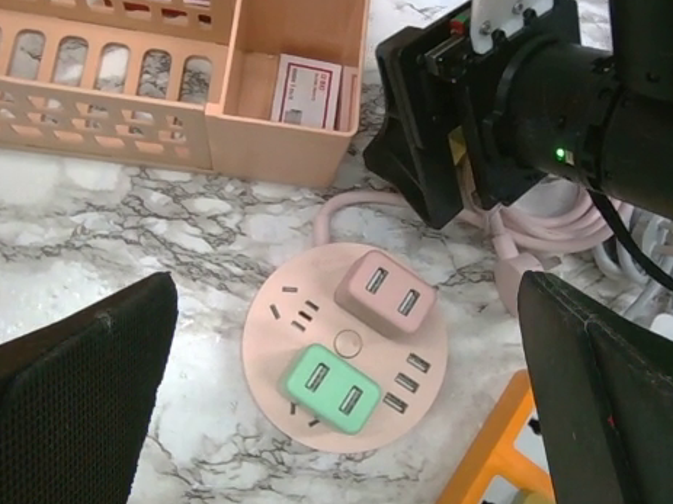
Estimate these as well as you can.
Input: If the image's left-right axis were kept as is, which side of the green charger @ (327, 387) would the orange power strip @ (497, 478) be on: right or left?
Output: right
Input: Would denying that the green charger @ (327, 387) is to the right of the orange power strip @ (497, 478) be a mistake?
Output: no
